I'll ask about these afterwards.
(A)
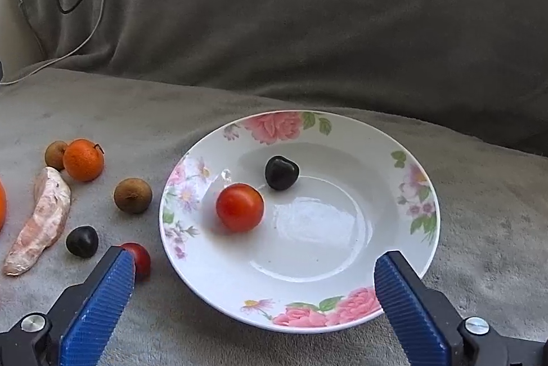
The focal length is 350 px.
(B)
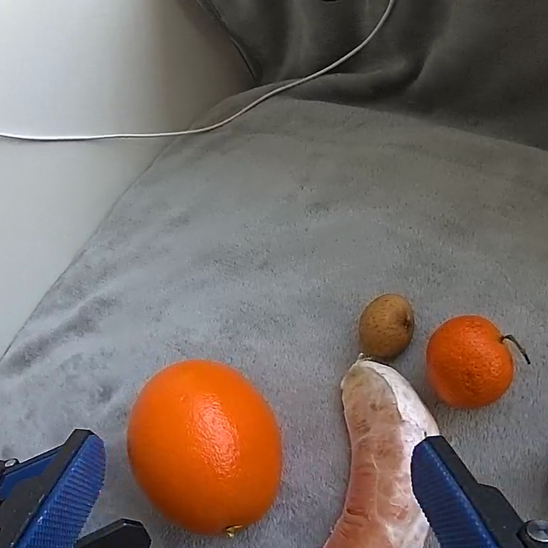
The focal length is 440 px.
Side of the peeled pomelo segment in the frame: right.
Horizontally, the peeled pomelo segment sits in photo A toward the left.
